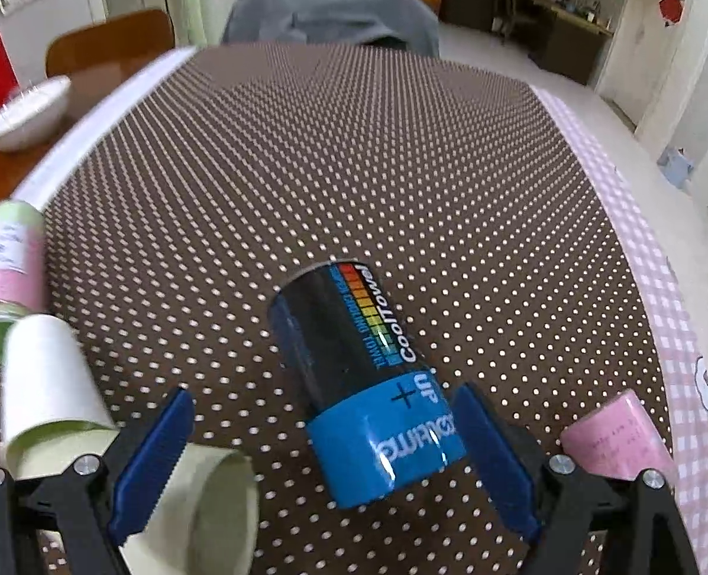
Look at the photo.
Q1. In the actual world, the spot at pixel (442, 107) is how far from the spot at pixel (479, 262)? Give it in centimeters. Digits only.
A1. 25.5

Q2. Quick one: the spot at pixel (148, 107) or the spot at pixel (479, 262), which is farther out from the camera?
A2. spot at pixel (148, 107)

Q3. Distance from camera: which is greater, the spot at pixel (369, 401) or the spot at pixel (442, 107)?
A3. spot at pixel (442, 107)

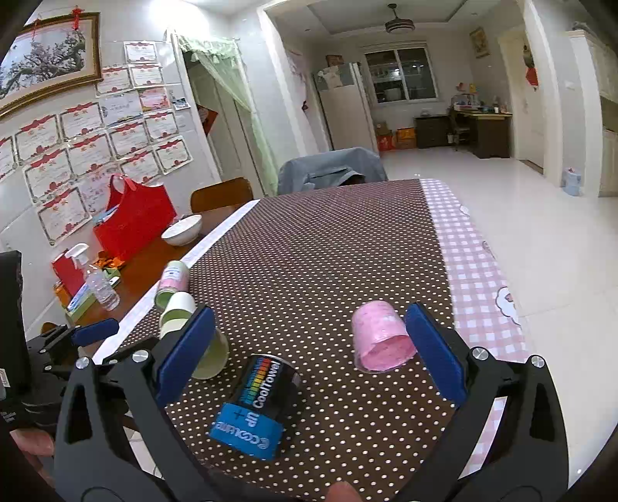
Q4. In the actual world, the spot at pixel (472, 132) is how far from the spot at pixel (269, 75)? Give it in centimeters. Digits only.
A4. 317.3

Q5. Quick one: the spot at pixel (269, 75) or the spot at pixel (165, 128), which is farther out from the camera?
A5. spot at pixel (269, 75)

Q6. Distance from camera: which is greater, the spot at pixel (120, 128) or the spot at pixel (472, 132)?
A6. spot at pixel (472, 132)

